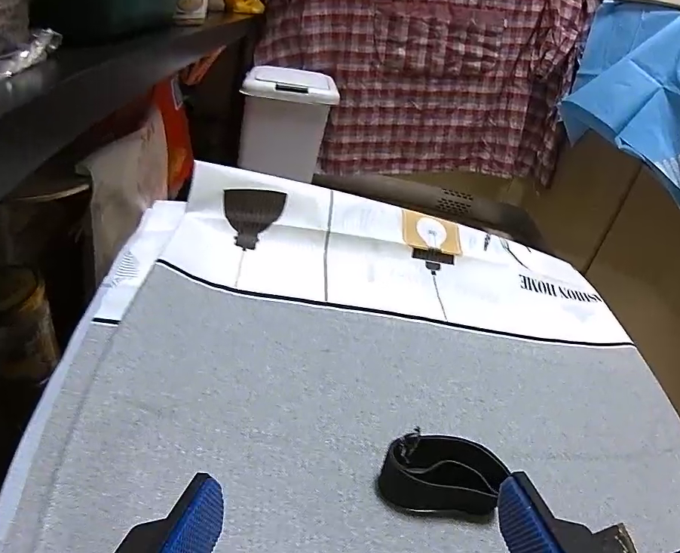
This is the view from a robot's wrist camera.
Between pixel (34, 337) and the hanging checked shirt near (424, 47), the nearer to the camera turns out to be pixel (34, 337).
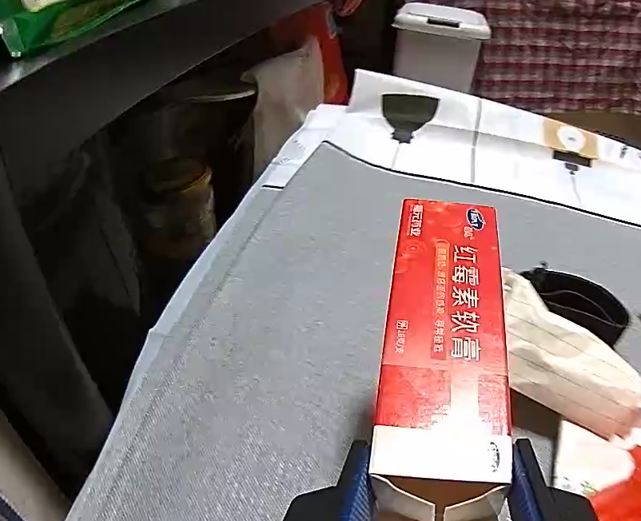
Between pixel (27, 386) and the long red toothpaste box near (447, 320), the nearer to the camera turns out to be the long red toothpaste box near (447, 320).
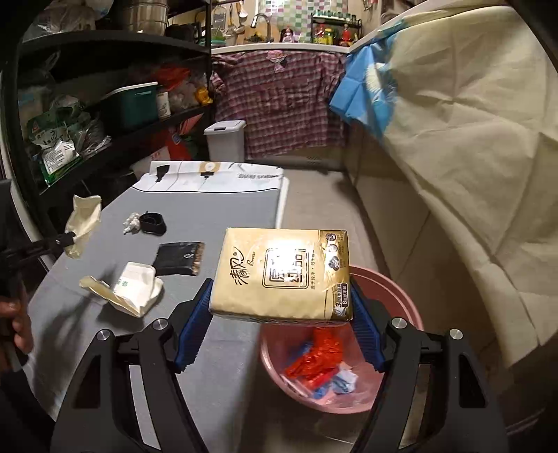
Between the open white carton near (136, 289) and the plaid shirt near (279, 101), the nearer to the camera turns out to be the open white carton.
